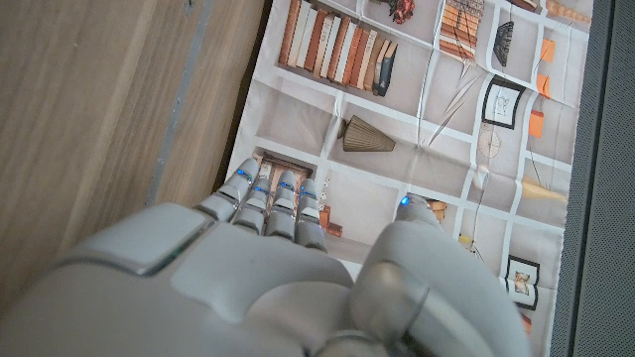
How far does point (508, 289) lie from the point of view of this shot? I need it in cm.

53.8

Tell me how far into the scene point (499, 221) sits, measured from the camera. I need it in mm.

549

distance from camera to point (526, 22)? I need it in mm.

587

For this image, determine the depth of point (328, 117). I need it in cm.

47.9

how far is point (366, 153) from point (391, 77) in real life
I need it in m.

0.175

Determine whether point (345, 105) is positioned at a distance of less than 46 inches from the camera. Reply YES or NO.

YES

